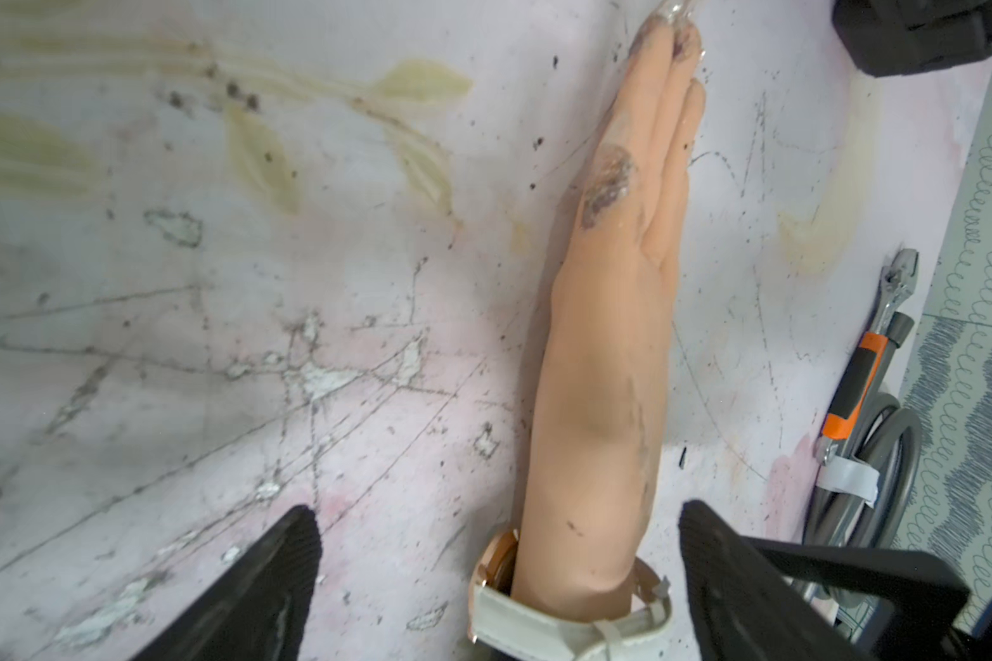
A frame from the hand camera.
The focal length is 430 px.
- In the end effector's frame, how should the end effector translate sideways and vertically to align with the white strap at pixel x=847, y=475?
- Right 29 cm, then down 20 cm.
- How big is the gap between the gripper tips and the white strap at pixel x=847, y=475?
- 39 cm.
